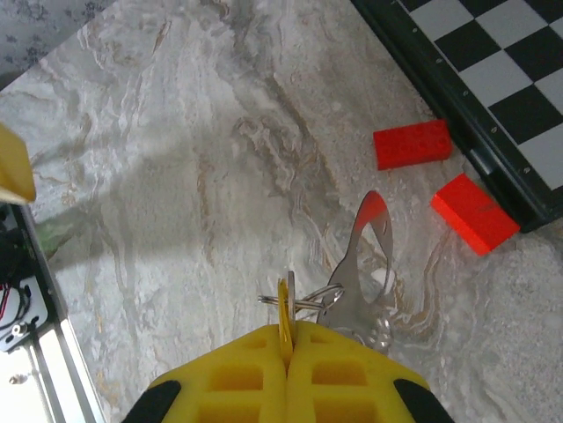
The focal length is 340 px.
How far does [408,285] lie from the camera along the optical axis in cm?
29.2

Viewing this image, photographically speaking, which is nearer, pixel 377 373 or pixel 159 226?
pixel 377 373

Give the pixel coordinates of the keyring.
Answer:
(308, 300)

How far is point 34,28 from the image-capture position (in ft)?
1.670

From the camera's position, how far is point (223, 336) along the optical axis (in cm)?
31.8

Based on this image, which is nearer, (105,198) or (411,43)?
(411,43)

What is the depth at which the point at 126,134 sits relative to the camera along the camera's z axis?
1.362 ft

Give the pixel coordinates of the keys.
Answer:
(284, 309)

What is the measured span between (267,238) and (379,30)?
9.76 inches

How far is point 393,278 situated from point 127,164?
319mm

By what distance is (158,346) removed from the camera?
331 millimetres

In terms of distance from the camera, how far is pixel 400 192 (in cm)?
31.4

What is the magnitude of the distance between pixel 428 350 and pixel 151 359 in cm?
25.2

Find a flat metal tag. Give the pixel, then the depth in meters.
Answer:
(361, 256), 0.308 meters

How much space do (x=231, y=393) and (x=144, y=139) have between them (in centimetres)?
39.6

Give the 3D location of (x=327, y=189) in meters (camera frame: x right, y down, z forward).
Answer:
(0.043, -0.021, 0.332)

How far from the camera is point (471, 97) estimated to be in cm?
28.1

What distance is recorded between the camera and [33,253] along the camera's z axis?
0.397 m

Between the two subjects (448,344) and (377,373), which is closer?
(377,373)

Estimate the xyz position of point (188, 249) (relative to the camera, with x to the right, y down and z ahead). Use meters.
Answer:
(-0.096, 0.039, 0.352)
